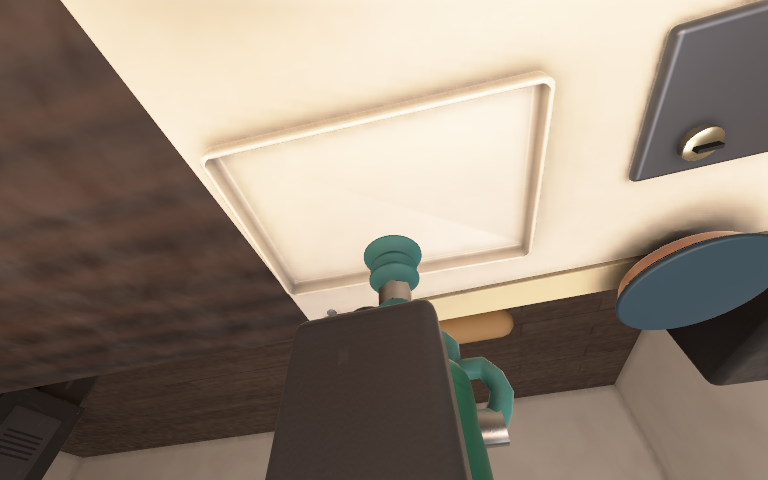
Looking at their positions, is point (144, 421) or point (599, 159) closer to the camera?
point (599, 159)

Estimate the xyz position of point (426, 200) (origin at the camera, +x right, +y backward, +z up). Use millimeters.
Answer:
(36, -264, 33)

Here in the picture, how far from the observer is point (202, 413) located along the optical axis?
2.524 m

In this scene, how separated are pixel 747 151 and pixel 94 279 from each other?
58.2 centimetres

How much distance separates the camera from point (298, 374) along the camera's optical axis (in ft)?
0.198

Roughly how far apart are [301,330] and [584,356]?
254.7 cm

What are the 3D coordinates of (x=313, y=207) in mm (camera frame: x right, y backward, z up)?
(-59, -265, 27)

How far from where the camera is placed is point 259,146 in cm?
21.1

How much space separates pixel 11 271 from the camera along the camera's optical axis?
0.308 metres

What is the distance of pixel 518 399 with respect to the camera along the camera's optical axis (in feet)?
8.248

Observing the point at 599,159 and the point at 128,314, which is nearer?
the point at 599,159

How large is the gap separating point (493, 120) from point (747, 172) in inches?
8.93

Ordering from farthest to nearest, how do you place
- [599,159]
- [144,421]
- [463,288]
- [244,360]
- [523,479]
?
[144,421]
[523,479]
[244,360]
[463,288]
[599,159]

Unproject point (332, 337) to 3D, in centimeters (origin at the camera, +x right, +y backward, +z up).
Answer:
(-1.1, -6.4, -2.0)

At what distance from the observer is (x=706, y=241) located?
0.858ft

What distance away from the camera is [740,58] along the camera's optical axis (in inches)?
7.57

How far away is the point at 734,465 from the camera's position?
1.421m

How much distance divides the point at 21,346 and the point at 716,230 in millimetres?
795

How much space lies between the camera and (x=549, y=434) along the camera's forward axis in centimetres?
229.9

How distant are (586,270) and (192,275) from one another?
40.5 centimetres

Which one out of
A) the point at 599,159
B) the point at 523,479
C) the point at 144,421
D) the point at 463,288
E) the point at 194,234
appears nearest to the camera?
the point at 599,159

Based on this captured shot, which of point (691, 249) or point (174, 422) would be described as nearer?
point (691, 249)

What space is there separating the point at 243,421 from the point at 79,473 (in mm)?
1978
